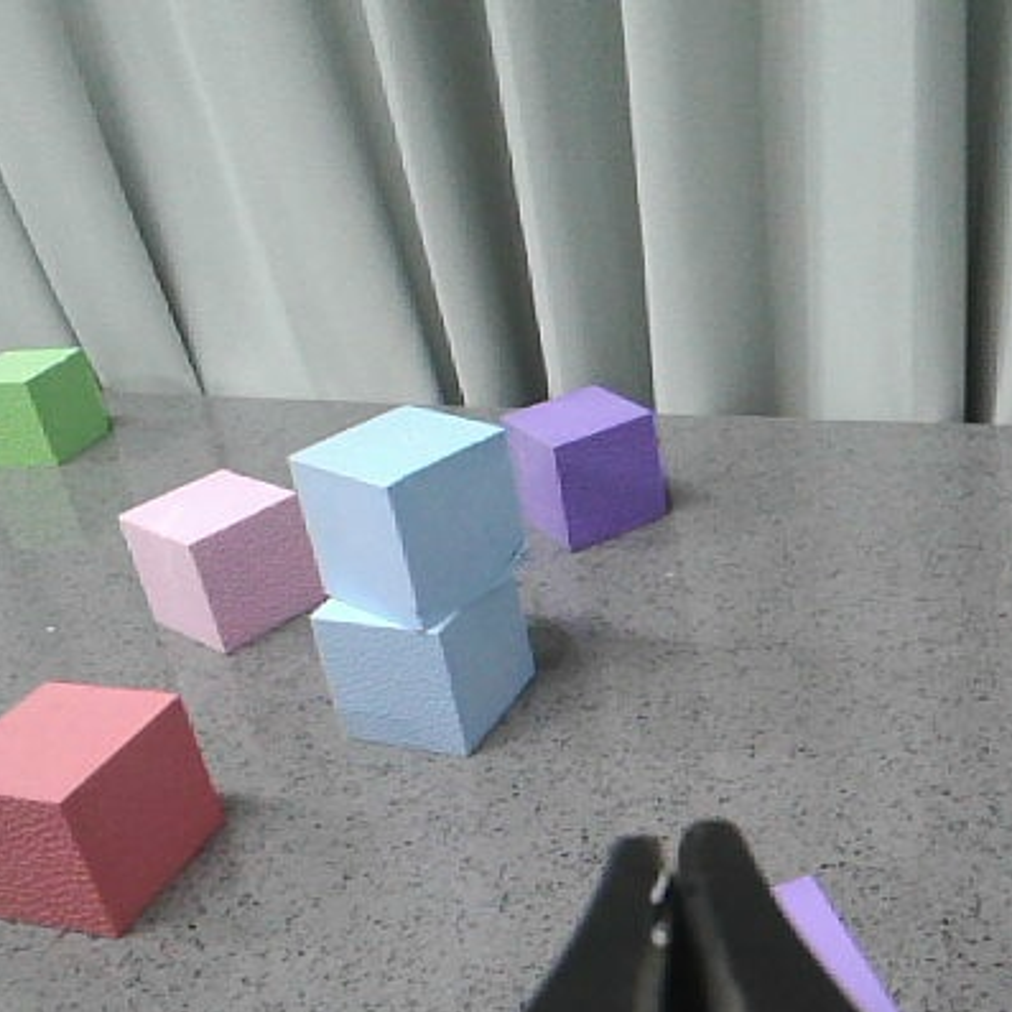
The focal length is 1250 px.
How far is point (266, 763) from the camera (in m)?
0.515
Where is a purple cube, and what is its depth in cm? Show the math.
Position in the image: (590, 477)
Endpoints: (573, 393), (605, 538)
Apparent span = sqrt((605 - 573)^2 + (538 - 393)^2) = 148 px
Actual span ≈ 7.9 cm
Depth = focal length * actual span / apparent span = 1250 * 7.9 / 148 = 66.7 cm
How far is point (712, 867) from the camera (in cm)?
10.3
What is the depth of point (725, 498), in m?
0.680
